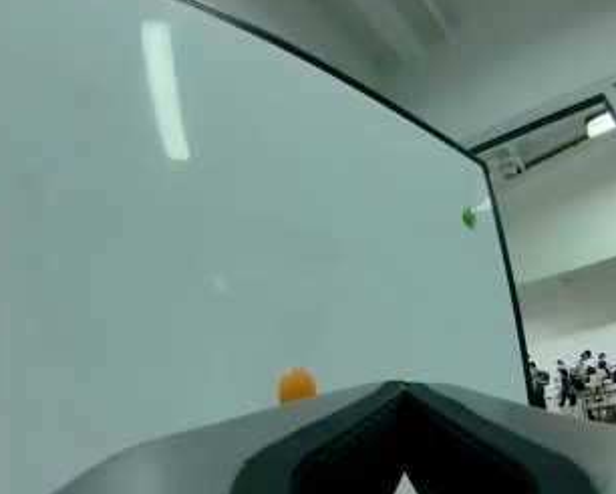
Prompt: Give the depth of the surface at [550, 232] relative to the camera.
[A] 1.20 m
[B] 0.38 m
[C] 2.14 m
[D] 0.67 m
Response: [C]

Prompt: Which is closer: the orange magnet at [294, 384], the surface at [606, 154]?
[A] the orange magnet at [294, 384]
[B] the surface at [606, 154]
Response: [A]

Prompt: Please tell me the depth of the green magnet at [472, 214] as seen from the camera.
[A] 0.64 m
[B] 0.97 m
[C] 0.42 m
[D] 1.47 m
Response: [C]

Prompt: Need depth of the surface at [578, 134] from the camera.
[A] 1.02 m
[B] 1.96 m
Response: [B]

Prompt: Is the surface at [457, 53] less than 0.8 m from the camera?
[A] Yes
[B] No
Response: [B]

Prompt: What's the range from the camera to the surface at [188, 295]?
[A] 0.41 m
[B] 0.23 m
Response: [B]

